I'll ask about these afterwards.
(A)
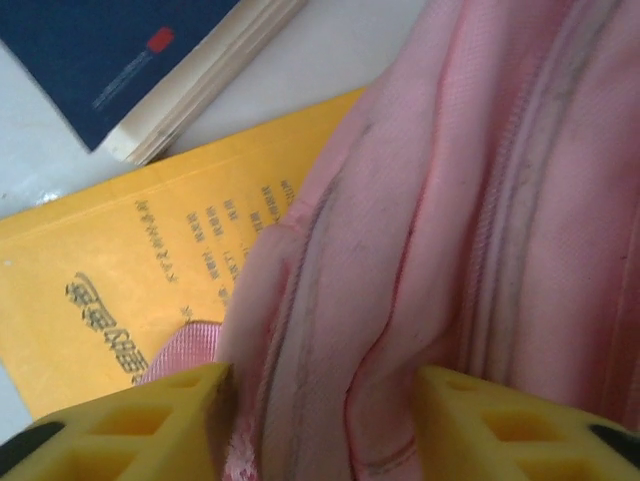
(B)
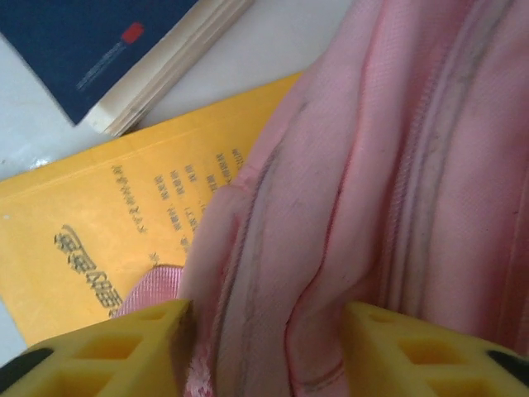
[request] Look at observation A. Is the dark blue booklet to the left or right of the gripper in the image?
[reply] Left
